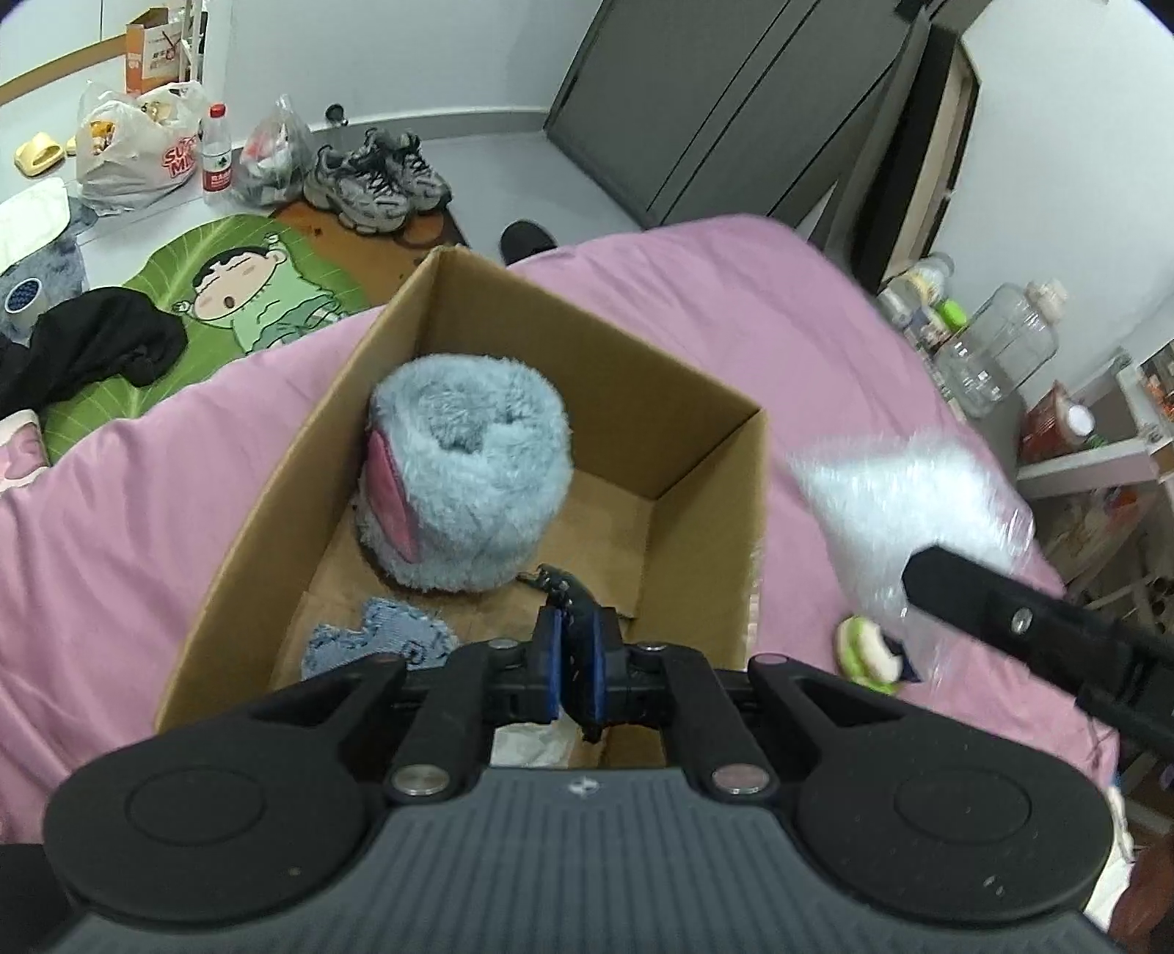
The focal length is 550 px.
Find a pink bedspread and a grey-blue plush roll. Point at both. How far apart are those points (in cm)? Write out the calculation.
Pink bedspread: pixel (116, 544), depth ≈ 17.0 cm
Grey-blue plush roll: pixel (467, 472), depth ≈ 17.8 cm
Offset across the image ≈ 16.4 cm
Depth offset = 17.8 − 17.0 = 0.8 cm
Straight-line distance = √(offset across the image² + depth offset²) = √(16.4² + 0.8²) = 16.4 cm
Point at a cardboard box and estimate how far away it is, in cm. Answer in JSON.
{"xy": [662, 521], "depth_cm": 26.6}
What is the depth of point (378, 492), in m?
0.183
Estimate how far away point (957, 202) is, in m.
0.716
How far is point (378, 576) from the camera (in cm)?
21.5
